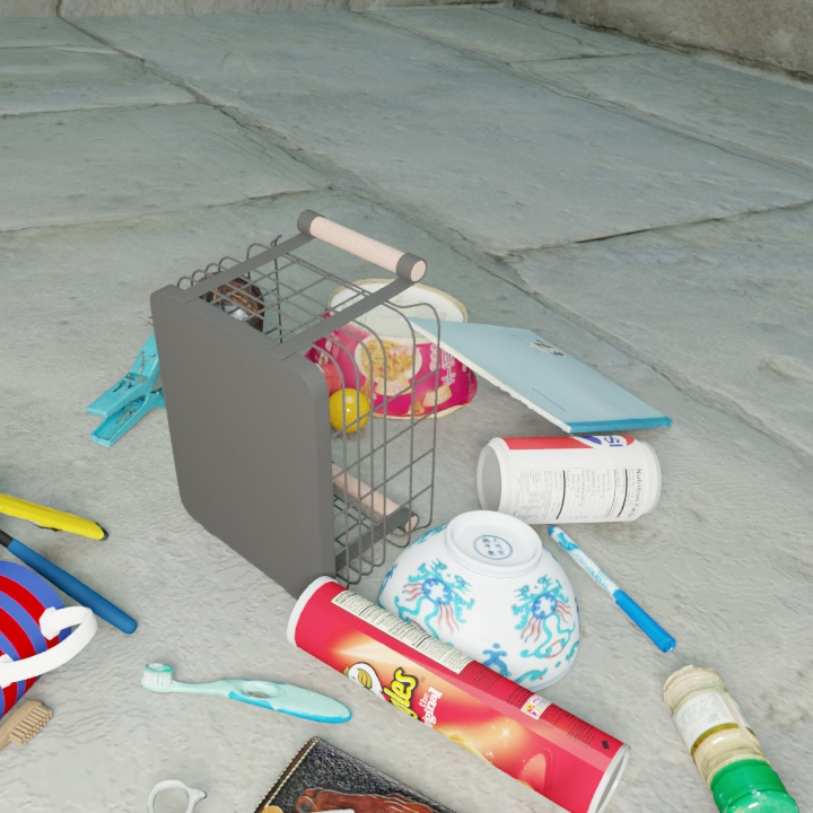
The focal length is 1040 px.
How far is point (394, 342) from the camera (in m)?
0.985
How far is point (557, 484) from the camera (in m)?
0.802
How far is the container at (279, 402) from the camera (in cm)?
74.0
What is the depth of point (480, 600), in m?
0.677
